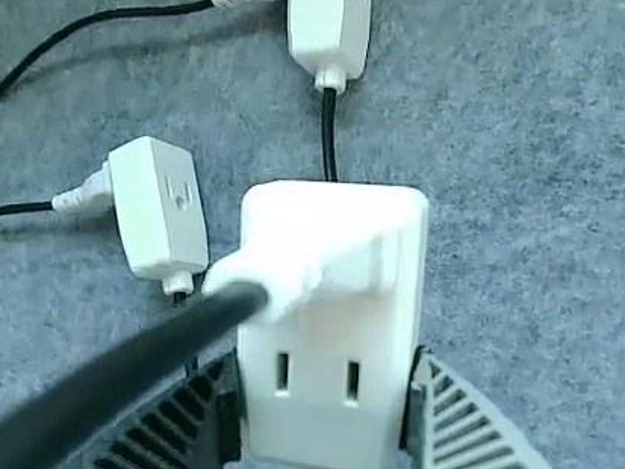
Is point (283, 383) less than 19 cm away from where the picture was taken?
1: No
2: Yes
2: Yes
Is point (469, 447) less than 18 cm away from where the picture was taken?
1: Yes
2: No
1: Yes
Is point (336, 179) less than 30 cm away from where the picture was taken?
1: No
2: Yes
2: Yes
Is point (624, 74) less than 33 cm away from where the picture was taken?
1: No
2: Yes
2: Yes
Is point (368, 20) less than 39 cm away from where the picture was taken?
1: Yes
2: No
1: Yes
Is point (491, 357) less than 32 cm away from where the picture was taken?
1: Yes
2: No
1: Yes
So how far away from us is point (438, 147) in this picture?
1: 23.7 cm
2: 60.0 cm
3: 95.4 cm
4: 37.7 cm
1: 23.7 cm
